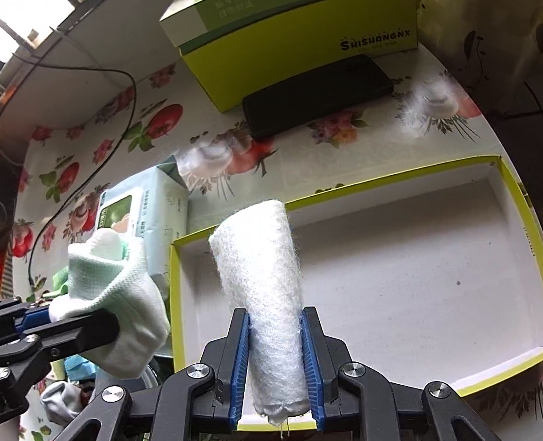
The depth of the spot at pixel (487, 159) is 6.6in.
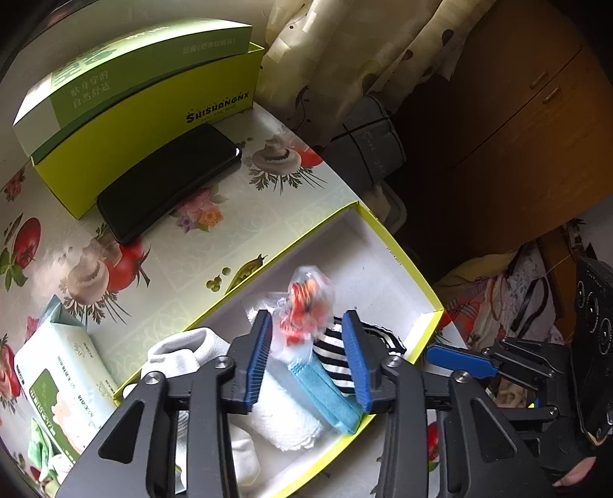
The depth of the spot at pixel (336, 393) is 6.2in.
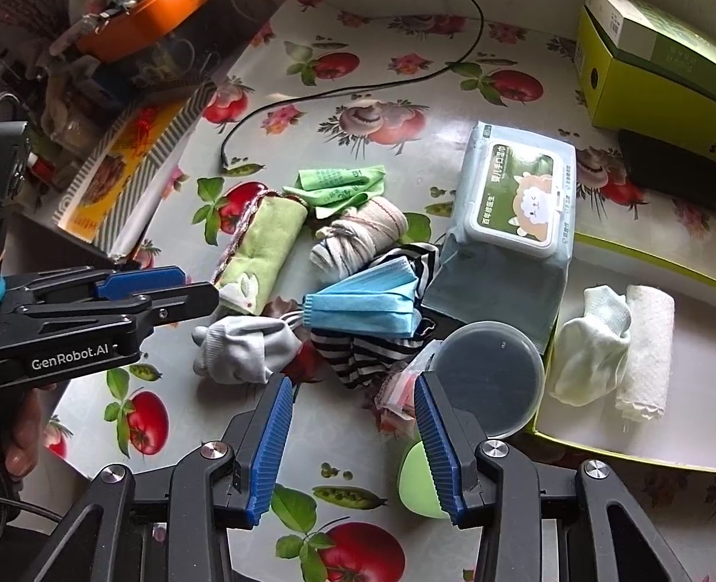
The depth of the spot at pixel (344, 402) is 10.3in.
